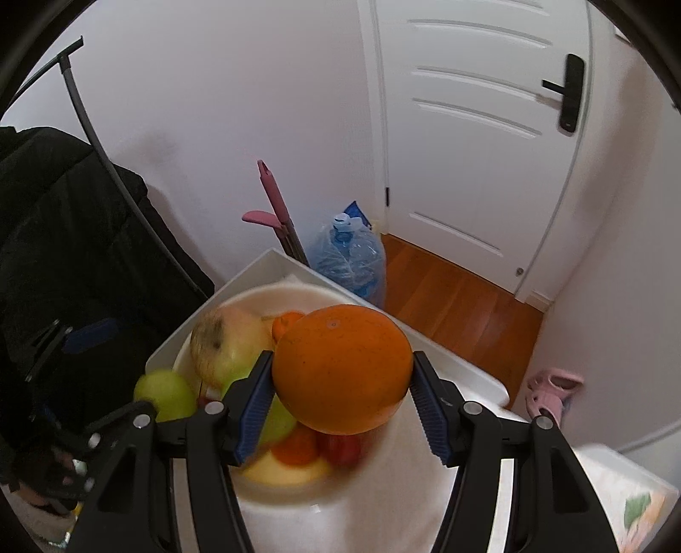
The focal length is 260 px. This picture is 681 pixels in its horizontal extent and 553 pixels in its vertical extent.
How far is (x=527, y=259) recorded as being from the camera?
35.32 inches

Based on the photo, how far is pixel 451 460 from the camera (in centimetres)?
5.9

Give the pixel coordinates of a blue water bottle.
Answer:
[350, 260]

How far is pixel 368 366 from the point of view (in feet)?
0.277

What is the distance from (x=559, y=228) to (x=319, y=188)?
0.926 meters

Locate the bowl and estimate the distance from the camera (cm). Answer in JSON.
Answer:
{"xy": [281, 496], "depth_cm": 14.1}

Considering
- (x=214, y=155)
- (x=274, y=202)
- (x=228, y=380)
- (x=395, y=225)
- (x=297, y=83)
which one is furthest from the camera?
(x=395, y=225)

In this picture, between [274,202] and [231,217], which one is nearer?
[274,202]

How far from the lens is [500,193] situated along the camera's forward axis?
31.59 inches

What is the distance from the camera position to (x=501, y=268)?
1034mm

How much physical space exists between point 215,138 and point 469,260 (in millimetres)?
1148

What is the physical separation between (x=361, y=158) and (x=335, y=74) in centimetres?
39.8

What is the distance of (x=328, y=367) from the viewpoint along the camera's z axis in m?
0.084

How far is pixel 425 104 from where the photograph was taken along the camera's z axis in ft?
2.434

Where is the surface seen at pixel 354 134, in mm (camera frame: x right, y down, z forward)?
(51, -618, 900)

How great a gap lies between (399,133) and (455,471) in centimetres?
109.4

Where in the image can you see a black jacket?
(63, 238)

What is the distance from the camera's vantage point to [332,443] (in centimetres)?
14.3

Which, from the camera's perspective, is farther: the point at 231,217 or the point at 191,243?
the point at 231,217

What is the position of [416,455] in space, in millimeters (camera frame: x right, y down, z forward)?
(57, 126, 164)
